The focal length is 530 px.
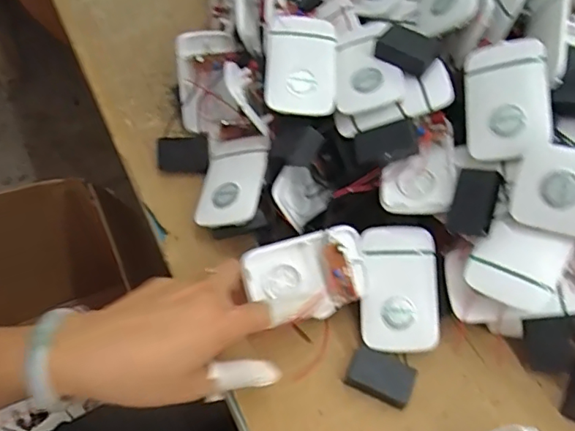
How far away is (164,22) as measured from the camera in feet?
2.042

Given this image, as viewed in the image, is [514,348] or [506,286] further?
[514,348]

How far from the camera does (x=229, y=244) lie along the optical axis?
47.0 centimetres

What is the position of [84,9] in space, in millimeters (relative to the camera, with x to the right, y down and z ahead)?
(-255, -259, 662)

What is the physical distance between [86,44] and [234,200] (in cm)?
32.9

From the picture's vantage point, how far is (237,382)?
35.6 centimetres

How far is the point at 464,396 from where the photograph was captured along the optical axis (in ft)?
1.334

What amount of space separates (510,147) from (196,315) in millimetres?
257

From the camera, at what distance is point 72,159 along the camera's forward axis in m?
1.606

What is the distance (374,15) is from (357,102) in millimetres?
119

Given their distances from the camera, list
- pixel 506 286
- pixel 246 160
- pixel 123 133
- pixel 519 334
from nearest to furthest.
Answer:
pixel 506 286 < pixel 519 334 < pixel 246 160 < pixel 123 133

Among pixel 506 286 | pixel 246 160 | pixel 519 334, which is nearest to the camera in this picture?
pixel 506 286

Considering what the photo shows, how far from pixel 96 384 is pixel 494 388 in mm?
293

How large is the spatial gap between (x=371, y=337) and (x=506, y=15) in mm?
285

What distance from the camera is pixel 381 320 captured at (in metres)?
0.411

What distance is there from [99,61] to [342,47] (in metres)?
0.302

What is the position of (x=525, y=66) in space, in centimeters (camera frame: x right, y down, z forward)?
(18.4, -11.4, 40.7)

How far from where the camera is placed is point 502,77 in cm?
41.5

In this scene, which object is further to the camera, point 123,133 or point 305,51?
point 123,133

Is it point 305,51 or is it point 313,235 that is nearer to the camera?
point 313,235

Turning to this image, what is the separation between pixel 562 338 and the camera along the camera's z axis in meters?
0.419

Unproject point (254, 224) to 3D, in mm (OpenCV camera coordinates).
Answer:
(-28, 8, 462)

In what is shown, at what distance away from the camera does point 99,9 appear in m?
0.657
